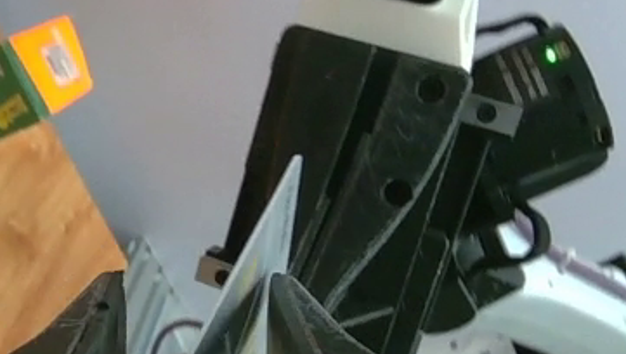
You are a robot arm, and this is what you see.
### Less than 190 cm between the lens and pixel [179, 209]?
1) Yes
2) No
1

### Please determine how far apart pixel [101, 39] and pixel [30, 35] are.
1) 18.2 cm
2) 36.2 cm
1

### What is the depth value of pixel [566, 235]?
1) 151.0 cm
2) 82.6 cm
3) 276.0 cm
2

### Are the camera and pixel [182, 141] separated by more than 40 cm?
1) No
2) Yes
2

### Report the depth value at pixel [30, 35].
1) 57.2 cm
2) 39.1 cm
1

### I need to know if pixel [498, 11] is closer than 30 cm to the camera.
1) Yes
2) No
2

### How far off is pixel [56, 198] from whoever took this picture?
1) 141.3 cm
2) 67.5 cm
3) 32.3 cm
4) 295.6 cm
2

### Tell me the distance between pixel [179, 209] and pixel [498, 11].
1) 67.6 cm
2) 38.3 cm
2

